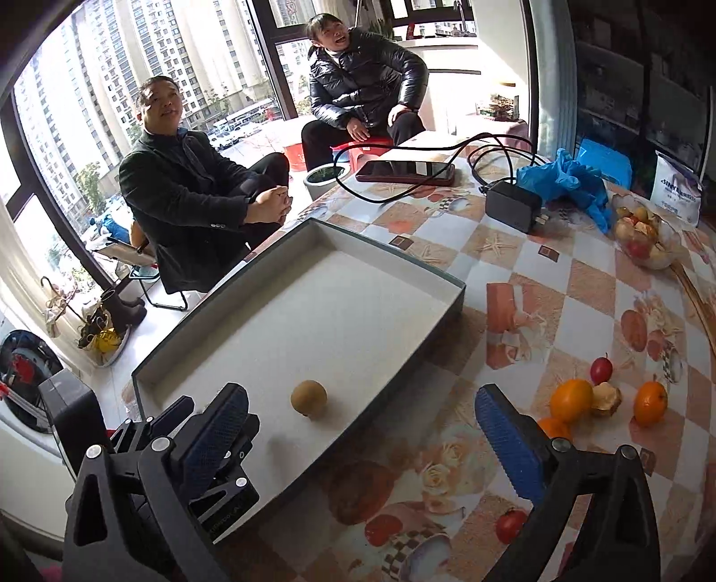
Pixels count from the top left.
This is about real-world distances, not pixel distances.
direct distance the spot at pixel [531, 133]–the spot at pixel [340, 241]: 1336 millimeters.
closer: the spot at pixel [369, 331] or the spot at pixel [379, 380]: The spot at pixel [379, 380].
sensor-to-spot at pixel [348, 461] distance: 175 millimeters.
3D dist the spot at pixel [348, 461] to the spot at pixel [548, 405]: 156 millimeters.
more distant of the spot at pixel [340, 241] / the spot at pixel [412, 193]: The spot at pixel [412, 193].
